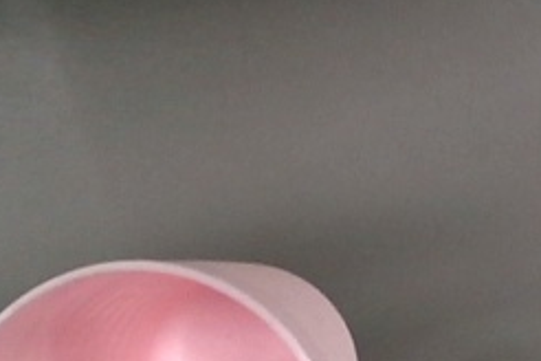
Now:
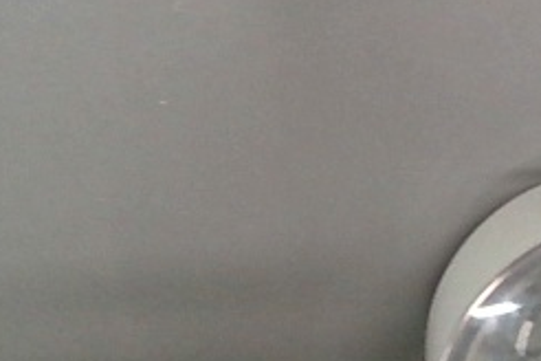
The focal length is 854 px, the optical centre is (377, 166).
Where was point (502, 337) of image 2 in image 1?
out of view
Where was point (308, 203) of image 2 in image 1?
out of view
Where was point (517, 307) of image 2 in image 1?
out of view
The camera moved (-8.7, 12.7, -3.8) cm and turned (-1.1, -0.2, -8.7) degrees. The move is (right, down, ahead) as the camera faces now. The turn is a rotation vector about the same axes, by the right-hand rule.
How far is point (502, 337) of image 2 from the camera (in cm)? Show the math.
In image 1: out of view, so can't triangulate
Estimated depth ≈ 51.9 cm
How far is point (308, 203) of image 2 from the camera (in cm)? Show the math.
In image 1: out of view, so can't triangulate
Estimated depth ≈ 58.1 cm
